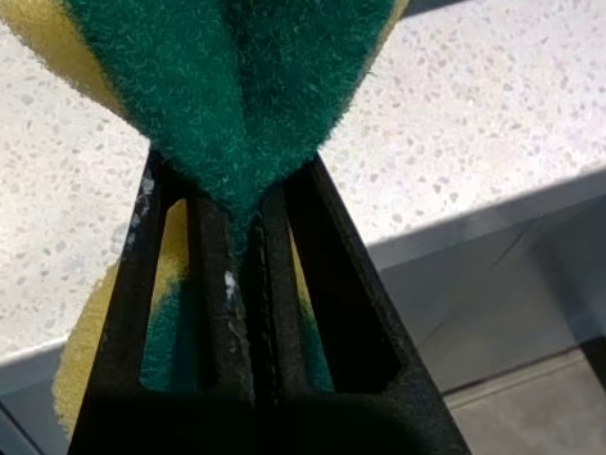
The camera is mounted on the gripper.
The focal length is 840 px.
In this picture, how far from the camera is point (451,270)? Answer: 44.5 centimeters, roughly.
Quick one: depth of point (102,144)? Answer: Its depth is about 35.0 centimeters.
Q: distance between point (421,262) and point (451,270)? Answer: Roughly 4.1 centimeters in a straight line.
How far from the camera would you say point (484,405) is? Answer: Close to 124.2 centimeters.
Give me the depth of point (401,156). Answer: Maybe 36.8 centimeters.
Distance, point (401,156) to point (455,261)? Answer: That's roughly 8.7 centimeters.
Report the depth value at point (360,193). Answer: The depth is 35.7 centimeters.
